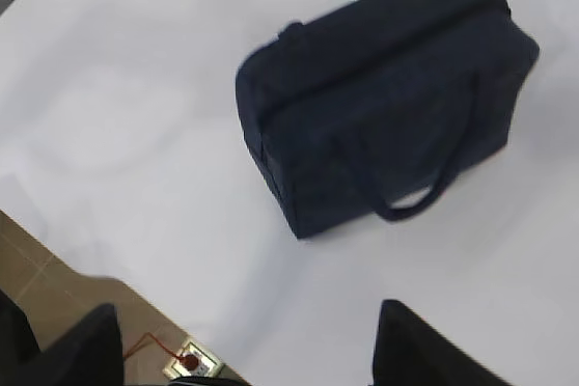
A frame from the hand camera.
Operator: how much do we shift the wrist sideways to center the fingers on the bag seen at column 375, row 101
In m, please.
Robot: 0.104 m right, approximately.
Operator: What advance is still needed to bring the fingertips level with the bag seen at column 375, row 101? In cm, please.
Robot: Looks like 29.0 cm.
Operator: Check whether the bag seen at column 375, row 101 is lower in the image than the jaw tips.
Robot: No.
